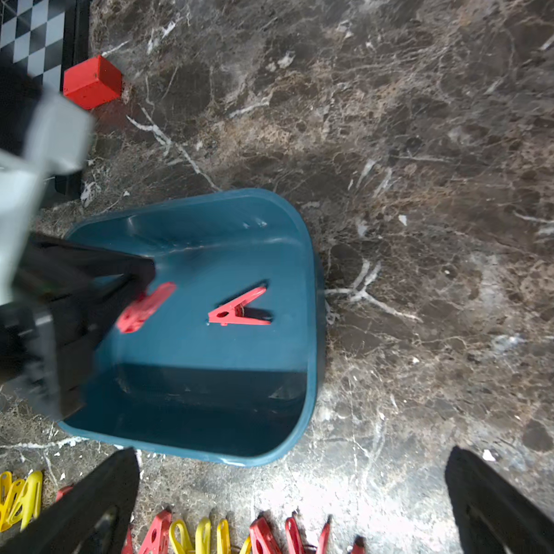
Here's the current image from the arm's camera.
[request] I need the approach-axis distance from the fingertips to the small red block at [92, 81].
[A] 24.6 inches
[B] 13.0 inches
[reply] [B]
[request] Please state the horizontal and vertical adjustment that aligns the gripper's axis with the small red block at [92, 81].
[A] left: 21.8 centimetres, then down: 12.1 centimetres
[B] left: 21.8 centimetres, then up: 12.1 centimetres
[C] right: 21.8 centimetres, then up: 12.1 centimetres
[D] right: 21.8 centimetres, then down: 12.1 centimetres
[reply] [B]
